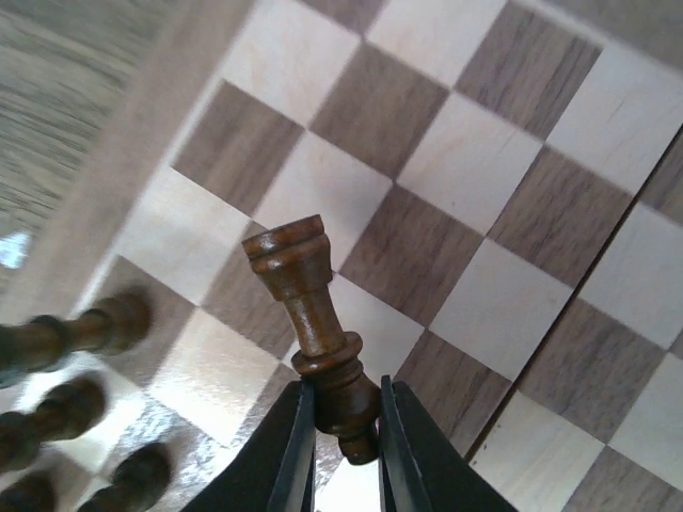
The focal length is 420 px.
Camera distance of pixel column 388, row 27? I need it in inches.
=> 4.7 in.
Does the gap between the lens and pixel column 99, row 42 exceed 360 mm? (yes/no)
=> no
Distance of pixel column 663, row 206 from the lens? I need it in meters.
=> 0.113 m, roughly.
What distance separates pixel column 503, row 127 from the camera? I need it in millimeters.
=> 117 mm or so.
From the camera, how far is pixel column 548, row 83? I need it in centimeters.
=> Looks like 11.6 cm.
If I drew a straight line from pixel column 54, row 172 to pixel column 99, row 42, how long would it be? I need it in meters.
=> Around 0.051 m, point to point.
